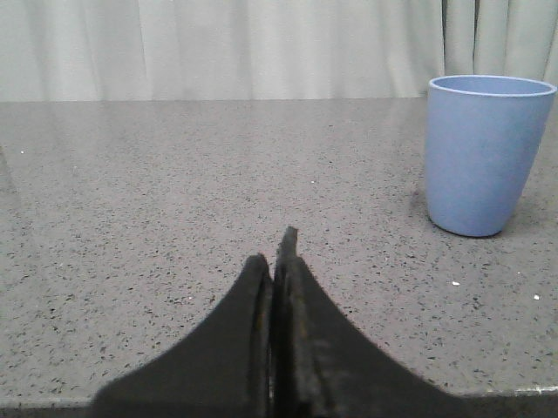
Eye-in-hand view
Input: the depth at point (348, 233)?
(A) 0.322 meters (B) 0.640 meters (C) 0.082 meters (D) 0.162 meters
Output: (A)
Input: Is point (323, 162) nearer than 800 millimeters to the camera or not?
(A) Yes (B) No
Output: (A)
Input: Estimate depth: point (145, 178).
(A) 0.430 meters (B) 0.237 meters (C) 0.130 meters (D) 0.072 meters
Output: (A)
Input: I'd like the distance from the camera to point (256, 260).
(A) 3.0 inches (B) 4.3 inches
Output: (B)
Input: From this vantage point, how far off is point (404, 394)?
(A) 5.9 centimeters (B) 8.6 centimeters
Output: (A)
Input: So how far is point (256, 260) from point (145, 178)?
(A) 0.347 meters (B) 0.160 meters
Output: (A)
